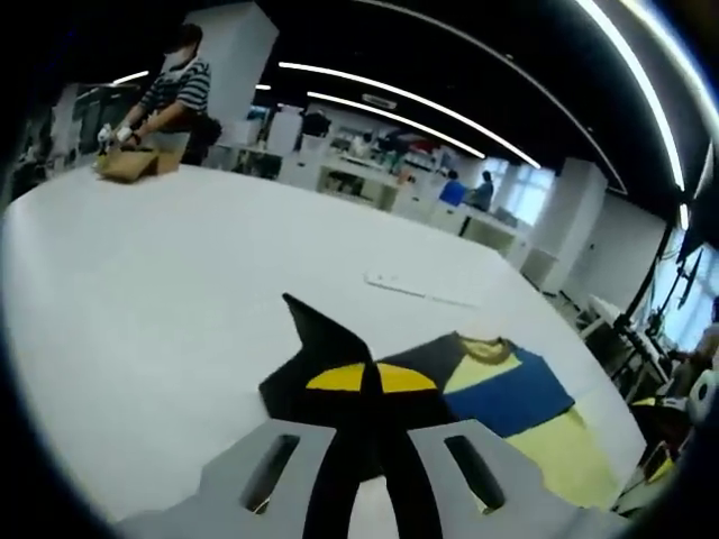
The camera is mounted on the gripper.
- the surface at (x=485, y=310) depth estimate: 0.51 metres
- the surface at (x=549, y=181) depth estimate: 3.41 metres
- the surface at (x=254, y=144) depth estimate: 2.13 metres
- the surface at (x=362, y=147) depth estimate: 4.90 metres
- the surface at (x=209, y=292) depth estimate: 0.30 metres
